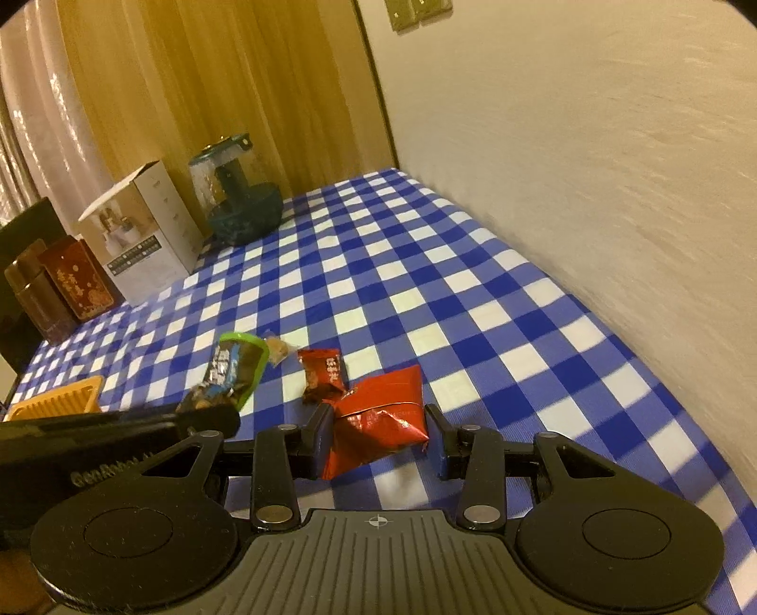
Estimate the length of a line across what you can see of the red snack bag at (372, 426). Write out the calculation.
True size ≈ 3.2 cm
Edge pixels: (356, 384), (384, 456)
Size in pixels = √((384 − 356)² + (456 − 384)²) = 77 px
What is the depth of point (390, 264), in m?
0.367
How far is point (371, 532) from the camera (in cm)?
5.4
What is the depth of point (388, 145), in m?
0.592
